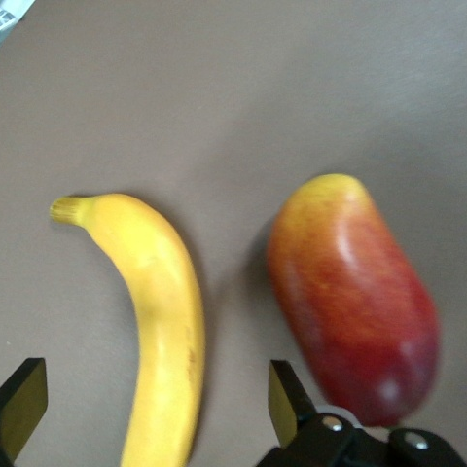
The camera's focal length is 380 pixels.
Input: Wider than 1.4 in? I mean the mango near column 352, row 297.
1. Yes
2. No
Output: 1
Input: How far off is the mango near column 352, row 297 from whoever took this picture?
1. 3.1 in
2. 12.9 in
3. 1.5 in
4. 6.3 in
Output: 4
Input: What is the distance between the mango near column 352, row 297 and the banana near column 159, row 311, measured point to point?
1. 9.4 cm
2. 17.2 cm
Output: 1
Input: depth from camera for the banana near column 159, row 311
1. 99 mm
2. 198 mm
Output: 2
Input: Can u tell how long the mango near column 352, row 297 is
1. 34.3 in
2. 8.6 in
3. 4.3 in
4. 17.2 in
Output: 3
